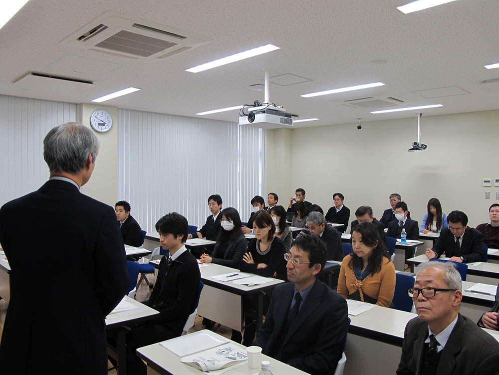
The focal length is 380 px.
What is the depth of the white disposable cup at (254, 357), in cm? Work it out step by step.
Edge pixels: (254, 345), (254, 369)
True size ≈ 10.8 cm
Size in the image = 369 - 345 = 24 px
Depth = focal length × true size / size in the image = 380 × 10.8 / 24 = 171.0 cm
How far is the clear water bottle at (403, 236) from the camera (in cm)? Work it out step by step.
Edge pixels: (403, 228), (403, 243)
True size ≈ 23.6 cm
Size in the image = 243 - 228 = 15 px
Depth = focal length × true size / size in the image = 380 × 23.6 / 15 = 597.9 cm
